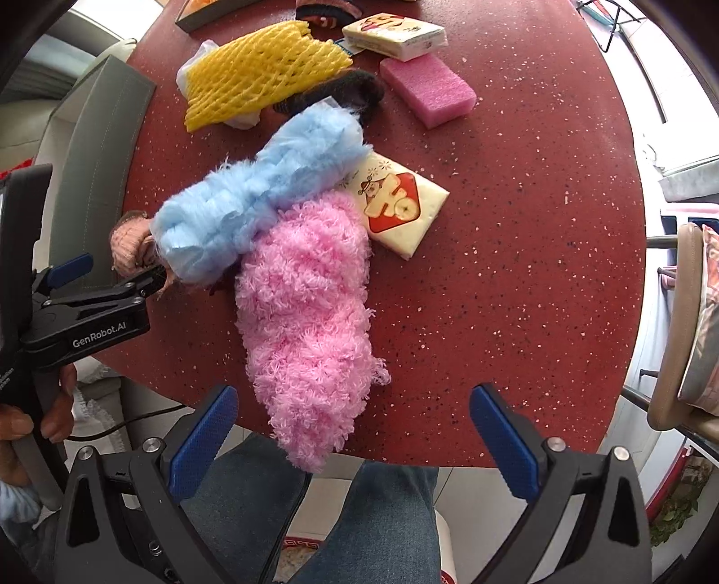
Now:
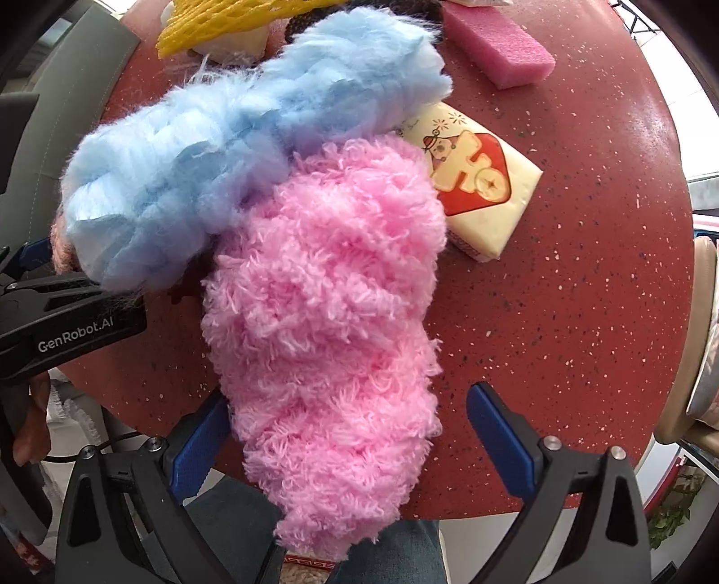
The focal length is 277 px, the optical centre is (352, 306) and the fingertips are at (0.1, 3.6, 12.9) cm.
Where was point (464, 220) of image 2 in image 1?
[387, 235]
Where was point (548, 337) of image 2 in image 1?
[473, 312]
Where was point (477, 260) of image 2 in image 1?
[403, 258]
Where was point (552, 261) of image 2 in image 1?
[470, 255]
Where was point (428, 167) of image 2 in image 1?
[362, 204]
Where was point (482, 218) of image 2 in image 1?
[399, 232]
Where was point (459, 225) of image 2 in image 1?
[384, 238]
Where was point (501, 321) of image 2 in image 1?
[429, 300]
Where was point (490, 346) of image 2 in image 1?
[422, 318]
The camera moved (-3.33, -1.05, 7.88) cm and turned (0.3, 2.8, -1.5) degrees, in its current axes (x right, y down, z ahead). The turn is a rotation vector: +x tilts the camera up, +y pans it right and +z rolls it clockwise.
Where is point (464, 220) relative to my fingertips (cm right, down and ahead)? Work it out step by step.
Same point in image 1: (387, 235)
Lens distortion: too large to triangulate
Estimated depth ~ 11.1 cm
Right of the camera ~ 4.9 cm
Down from the camera ~ -3.8 cm
From the fingertips = (right, down, depth) - fingertips = (4.9, -3.8, 11.1) - (0.1, 3.6, 12.9) = (4.8, -7.4, -1.8) cm
Between the fingers? no
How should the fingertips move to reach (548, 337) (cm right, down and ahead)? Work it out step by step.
Same point in image 1: (473, 312)
Lens distortion: too large to triangulate
Estimated depth ~ 14.0 cm
Right of the camera ~ 12.2 cm
Down from the camera ~ 1.9 cm
From the fingertips = (right, down, depth) - fingertips = (12.2, 1.9, 14.0) - (0.1, 3.6, 12.9) = (12.1, -1.7, 1.1) cm
Between the fingers? no
